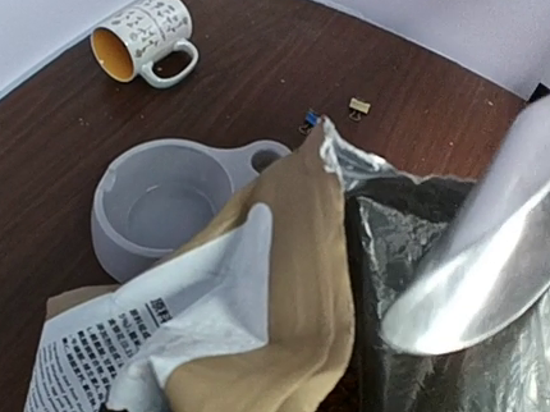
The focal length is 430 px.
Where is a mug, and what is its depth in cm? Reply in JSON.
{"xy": [152, 30], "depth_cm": 52.0}
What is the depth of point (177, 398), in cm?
7.0
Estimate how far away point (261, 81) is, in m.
0.572
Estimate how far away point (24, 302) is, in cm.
38.1
